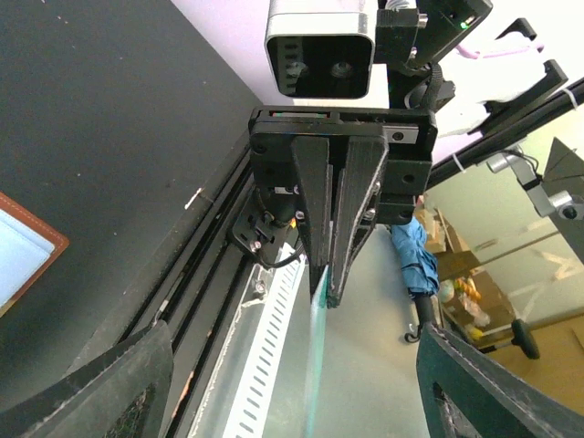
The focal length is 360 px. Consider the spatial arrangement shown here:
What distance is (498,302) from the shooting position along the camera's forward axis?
3747mm

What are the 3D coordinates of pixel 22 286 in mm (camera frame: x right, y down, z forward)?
(-177, 42, 231)

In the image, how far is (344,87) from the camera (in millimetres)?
158

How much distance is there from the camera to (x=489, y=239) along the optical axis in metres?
3.622

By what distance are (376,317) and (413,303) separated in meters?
0.192

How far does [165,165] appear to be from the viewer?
39.2 cm

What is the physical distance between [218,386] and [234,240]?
6.16 inches

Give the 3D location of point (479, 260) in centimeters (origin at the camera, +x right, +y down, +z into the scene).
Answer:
(197.2, 40.7, 375.8)

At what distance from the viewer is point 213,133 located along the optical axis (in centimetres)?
49.1

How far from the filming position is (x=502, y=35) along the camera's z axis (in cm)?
41.3

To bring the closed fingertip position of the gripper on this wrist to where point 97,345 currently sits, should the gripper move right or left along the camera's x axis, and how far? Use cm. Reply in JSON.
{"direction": "left", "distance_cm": 14.1}

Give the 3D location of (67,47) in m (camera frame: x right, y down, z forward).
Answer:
(-0.232, -0.179, 0.364)

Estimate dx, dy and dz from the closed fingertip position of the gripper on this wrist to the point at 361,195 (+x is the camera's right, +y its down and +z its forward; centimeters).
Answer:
(3.1, -4.5, 6.8)

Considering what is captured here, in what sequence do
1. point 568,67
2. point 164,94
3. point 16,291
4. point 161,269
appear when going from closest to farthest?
1. point 16,291
2. point 161,269
3. point 164,94
4. point 568,67

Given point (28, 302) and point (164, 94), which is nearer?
point (28, 302)

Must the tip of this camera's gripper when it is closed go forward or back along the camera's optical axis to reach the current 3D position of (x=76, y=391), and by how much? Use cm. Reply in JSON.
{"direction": "back", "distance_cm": 3.7}

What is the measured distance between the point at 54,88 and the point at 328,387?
42.5cm

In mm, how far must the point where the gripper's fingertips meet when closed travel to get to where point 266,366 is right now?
291

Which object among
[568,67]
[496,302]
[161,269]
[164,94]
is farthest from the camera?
[496,302]

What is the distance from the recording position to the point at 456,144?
70.6 centimetres

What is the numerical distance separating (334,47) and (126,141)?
0.296m

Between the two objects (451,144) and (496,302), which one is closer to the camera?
(451,144)

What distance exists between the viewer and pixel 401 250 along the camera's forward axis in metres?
0.796

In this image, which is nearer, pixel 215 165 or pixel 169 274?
pixel 169 274

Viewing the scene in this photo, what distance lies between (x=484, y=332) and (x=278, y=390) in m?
4.168

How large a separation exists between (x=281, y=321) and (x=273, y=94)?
47.7cm

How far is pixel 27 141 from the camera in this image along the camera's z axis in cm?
28.5
